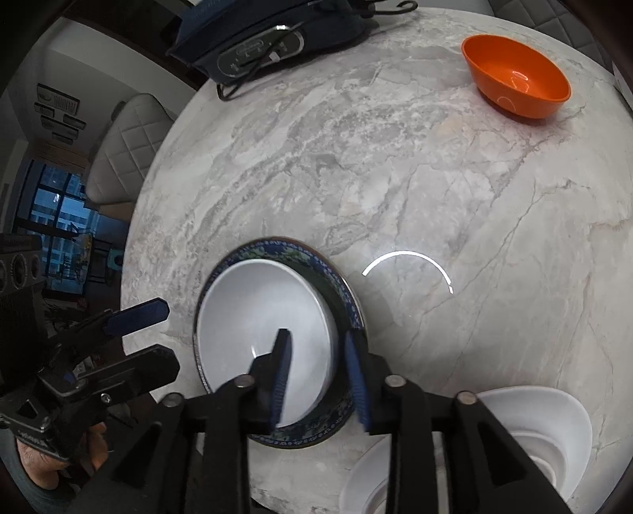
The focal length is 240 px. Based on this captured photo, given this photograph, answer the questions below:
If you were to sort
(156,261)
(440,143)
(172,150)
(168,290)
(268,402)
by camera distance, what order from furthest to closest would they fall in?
(172,150) > (156,261) > (168,290) > (440,143) > (268,402)

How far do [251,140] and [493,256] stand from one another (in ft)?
0.955

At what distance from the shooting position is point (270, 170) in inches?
9.48

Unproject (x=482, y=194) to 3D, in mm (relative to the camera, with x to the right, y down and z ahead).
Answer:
(126, -61, 147)

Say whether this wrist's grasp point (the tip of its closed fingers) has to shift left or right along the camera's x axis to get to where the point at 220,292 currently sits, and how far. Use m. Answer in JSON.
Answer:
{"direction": "left", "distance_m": 0.071}

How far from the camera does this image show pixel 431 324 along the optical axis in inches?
6.05

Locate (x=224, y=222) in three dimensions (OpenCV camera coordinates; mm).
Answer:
(-108, -60, 260)

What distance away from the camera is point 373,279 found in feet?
0.582

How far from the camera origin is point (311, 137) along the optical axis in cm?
22.4

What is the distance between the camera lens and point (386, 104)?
0.192 m

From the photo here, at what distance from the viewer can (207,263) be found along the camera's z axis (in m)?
0.262

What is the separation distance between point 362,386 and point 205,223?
0.896ft

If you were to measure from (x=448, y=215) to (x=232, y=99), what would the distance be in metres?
0.385

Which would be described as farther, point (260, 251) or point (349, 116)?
point (349, 116)

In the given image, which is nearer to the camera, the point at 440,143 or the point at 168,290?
the point at 440,143

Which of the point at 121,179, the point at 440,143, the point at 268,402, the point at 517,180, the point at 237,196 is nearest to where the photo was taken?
the point at 268,402

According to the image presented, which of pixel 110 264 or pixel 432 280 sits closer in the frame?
pixel 432 280

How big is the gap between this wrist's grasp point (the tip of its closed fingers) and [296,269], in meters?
0.049

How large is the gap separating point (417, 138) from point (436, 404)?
7.88 inches

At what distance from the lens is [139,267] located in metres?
0.359

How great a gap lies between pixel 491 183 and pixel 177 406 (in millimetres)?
229

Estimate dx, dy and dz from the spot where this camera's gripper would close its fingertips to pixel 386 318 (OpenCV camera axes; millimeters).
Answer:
(49, -5, 40)

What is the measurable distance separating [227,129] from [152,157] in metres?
0.679

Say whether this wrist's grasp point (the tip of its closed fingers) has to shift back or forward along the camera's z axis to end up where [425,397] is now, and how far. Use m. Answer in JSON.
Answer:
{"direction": "back", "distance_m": 0.062}

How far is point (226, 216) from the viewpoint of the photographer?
0.260 meters

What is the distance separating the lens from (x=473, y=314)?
141mm

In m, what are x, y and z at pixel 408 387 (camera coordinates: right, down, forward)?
(0.031, 0.039, 0.073)
